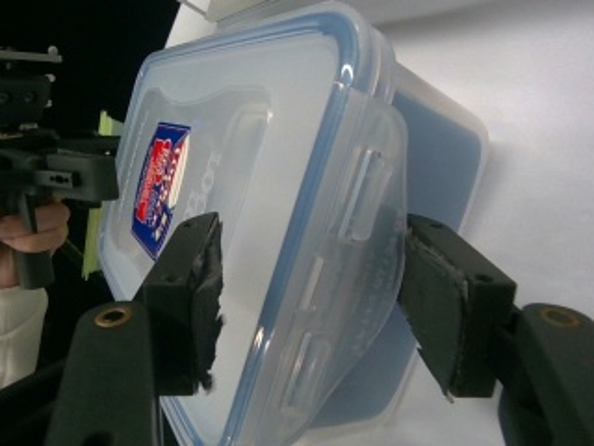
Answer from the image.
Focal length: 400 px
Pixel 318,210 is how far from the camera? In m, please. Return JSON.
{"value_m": 0.075}
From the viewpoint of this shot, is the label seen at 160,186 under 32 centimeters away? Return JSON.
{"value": true}
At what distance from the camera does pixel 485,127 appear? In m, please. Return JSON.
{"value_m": 0.139}
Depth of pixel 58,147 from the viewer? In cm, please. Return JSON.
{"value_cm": 26.0}
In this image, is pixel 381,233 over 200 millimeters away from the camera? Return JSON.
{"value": false}
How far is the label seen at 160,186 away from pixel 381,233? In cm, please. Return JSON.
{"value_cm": 12.4}
